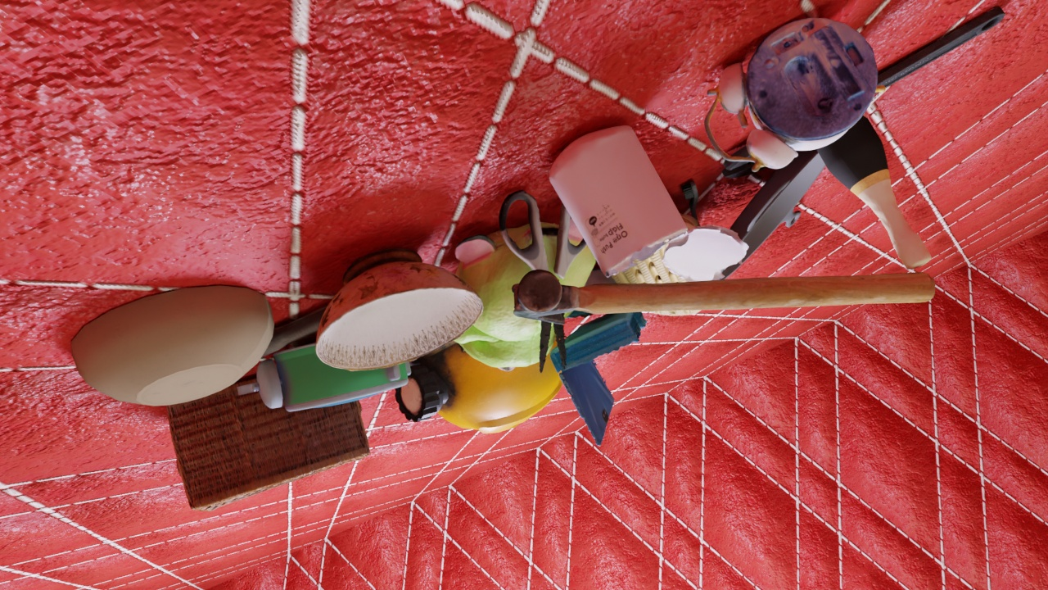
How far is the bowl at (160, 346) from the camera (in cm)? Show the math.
Endpoints: (76, 368), (274, 324)
True size ≈ 16.4 cm
Apparent size = √((274 − 76)² + (368 − 324)²) = 203 px
Focal length ≈ 750 px
Depth = focal length × true size ÷ apparent size = 750 × 16.4 ÷ 203 = 60.6 cm
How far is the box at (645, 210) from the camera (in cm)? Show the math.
Endpoints: (574, 141), (711, 279)
True size ≈ 15.7 cm
Apparent size = √((711 − 574)² + (279 − 141)²) = 194 px
Depth = focal length × true size ÷ apparent size = 750 × 15.7 ÷ 194 = 60.7 cm
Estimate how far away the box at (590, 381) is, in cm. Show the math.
Endpoints: (642, 313), (595, 441)
True size ≈ 15.3 cm
Apparent size = √((642 − 595)² + (441 − 313)²) = 136 px
Depth = focal length × true size ÷ apparent size = 750 × 15.3 ÷ 136 = 84.4 cm
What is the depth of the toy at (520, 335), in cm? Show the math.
Endpoints: (553, 223), (471, 357)
True size ≈ 15.2 cm
Apparent size = √((553 − 471)² + (357 − 223)²) = 157 px
Depth = focal length × true size ÷ apparent size = 750 × 15.2 ÷ 157 = 72.6 cm
